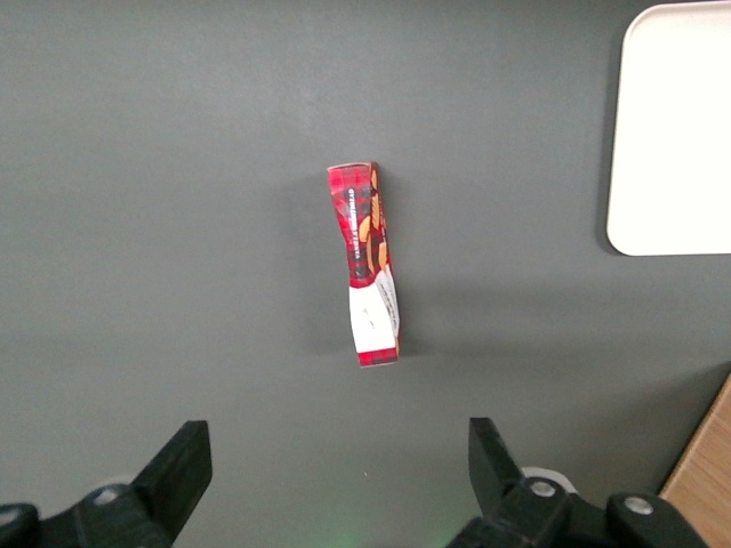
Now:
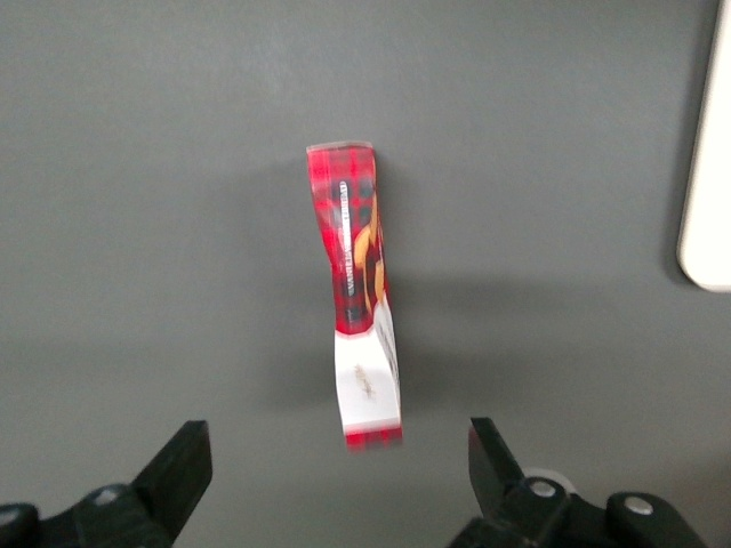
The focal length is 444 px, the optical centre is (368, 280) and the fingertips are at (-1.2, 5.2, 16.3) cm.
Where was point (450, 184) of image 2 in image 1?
[434, 186]
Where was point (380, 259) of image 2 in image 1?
[384, 242]
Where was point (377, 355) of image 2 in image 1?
[378, 301]
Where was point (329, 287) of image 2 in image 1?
[348, 262]
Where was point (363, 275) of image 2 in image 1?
[367, 248]
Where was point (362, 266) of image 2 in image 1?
[365, 241]
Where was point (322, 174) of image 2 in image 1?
[337, 184]
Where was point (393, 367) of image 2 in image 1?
[391, 313]
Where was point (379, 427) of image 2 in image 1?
[380, 349]
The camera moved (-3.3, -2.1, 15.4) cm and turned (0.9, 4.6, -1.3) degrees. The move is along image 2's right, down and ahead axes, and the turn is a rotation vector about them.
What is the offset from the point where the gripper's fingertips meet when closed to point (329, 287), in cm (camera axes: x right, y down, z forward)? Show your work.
Match in image 1: (348, 262)
Lens distortion: small
Without the rotation = (348, 262) rotated by (-0.9, -4.6, 1.3) degrees = (312, 268)
Parallax in y = 268 - 287 = -19 px
Pixels from centre = 268 - 280 = -12 px
Depth = (focal length * move down - pixels from centre * move ahead) / parallax = (444 * (-2.1) - (-12) * 15.4) / (-19) = (-932.4 - (-184.8)) / (-19) = -747.6 / (-19) = 39.3 cm
Right of the camera = (x - centre x) * depth / focal length = (329 - 368) * 39.3 / 444 = -3.5 cm
Down from the camera = (y - centre y) * depth / focal length = (287 - 280) * 39.3 / 444 = 0.6 cm
From the fingertips = (right, down, depth) - fingertips = (-3.5, 0.6, 39.3) - (-1.2, 5.2, 16.3) = (-2.3, -4.6, 23.0) cm
Would the fingertips close on that exact spot? no
